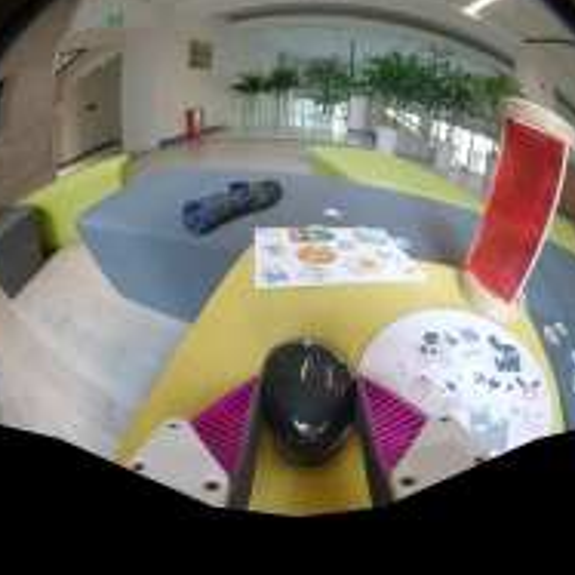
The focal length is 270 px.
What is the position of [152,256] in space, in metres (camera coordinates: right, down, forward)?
(-0.322, -0.069, 0.580)

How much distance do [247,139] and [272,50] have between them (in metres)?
3.182

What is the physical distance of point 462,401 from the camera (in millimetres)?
176

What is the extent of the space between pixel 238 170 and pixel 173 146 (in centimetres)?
412.4

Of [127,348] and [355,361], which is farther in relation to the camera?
[127,348]

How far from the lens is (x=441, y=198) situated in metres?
0.731

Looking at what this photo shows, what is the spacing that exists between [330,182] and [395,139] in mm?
3246

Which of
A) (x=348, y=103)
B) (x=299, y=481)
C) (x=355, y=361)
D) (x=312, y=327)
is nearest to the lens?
(x=299, y=481)

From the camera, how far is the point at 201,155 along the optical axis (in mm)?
3089

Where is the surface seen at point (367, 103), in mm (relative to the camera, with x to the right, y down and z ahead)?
(1478, -3456, 4022)

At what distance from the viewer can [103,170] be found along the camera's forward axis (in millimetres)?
1105

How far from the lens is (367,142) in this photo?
4.122m

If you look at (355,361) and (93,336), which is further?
(93,336)

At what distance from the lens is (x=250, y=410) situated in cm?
11.3

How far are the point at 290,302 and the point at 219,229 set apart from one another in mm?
295

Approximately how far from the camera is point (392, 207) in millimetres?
619

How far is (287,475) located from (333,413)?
0.069 meters

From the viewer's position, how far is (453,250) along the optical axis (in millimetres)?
468

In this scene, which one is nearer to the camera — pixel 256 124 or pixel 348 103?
pixel 348 103

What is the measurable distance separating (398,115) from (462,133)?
123.0cm

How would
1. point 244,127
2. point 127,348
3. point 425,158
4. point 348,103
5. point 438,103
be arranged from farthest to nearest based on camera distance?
point 244,127, point 348,103, point 425,158, point 438,103, point 127,348

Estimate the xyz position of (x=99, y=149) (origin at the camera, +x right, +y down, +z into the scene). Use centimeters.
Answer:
(-488.9, -343.1, 488.3)

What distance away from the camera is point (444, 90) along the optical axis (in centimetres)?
260.3
